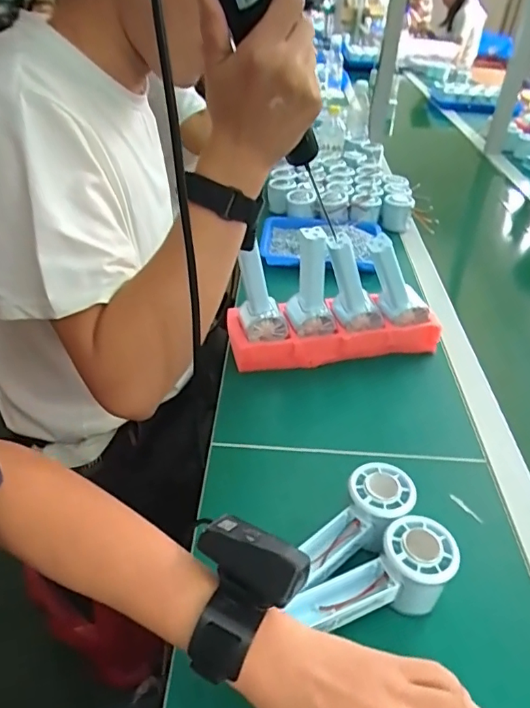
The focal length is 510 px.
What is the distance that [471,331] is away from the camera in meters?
2.144

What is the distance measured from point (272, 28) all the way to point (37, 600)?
1.033 metres

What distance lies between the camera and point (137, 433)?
705mm

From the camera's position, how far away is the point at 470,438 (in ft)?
2.122

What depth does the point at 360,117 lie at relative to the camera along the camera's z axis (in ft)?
4.896

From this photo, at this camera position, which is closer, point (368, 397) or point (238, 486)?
point (238, 486)

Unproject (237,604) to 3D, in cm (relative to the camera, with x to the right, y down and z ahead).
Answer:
(-1.7, 15.6, 32.1)

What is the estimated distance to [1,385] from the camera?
0.704 metres

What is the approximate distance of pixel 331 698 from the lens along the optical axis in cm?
29.7

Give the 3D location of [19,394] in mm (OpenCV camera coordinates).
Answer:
(-334, 55, 700)

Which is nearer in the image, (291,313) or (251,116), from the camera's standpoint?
(251,116)

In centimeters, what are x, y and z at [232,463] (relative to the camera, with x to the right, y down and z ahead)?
(-3.5, 11.8, 55.8)

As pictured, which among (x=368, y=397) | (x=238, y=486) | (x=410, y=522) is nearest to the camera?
(x=410, y=522)

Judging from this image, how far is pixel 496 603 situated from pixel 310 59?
1.564 feet

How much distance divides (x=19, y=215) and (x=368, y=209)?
0.697 meters

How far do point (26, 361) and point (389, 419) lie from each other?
473 millimetres

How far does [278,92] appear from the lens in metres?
0.403

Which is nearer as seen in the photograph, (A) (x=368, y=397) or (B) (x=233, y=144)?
(B) (x=233, y=144)

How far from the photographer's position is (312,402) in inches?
25.22

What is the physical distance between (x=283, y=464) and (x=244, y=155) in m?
0.311

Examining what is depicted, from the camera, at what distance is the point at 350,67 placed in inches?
99.47

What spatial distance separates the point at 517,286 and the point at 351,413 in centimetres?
169.5

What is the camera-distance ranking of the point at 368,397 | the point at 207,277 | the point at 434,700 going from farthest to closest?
1. the point at 368,397
2. the point at 207,277
3. the point at 434,700
